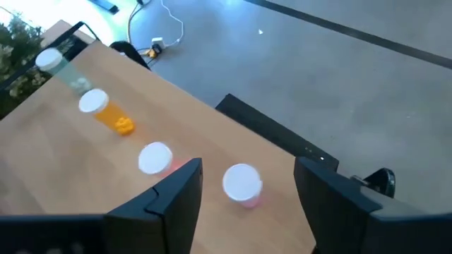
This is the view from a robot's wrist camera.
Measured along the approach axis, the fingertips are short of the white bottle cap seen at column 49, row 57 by 0.17m.
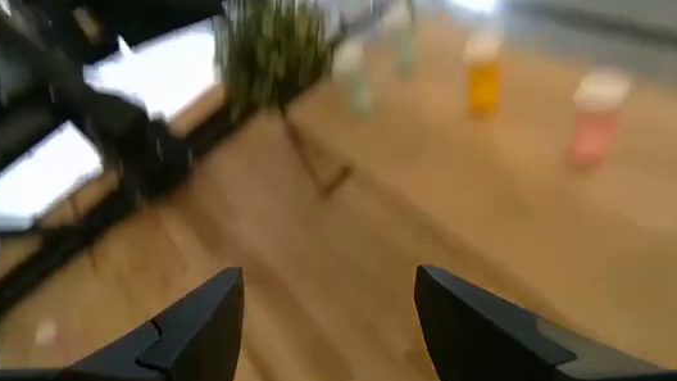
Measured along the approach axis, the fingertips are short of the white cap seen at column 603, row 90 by 0.17m.
